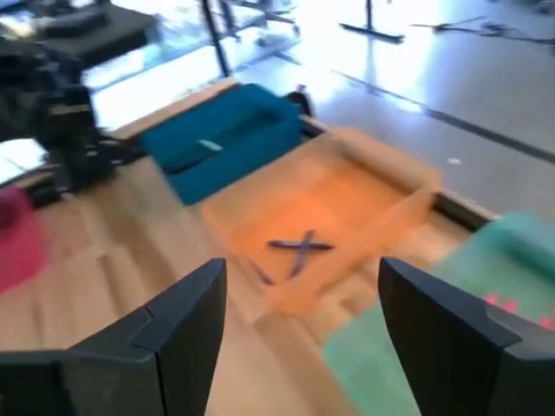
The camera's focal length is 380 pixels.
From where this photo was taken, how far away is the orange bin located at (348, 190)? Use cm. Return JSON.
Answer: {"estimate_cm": 56.0}
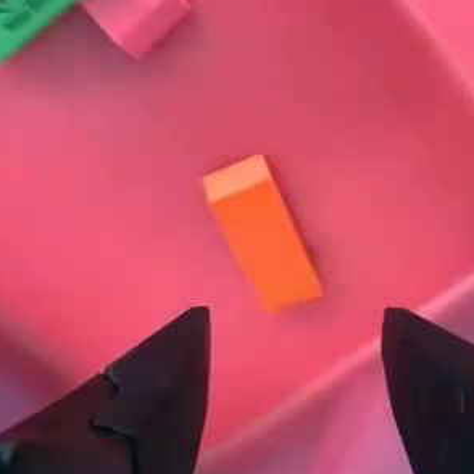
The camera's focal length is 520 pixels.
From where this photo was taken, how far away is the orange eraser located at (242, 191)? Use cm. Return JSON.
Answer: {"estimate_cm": 15.7}
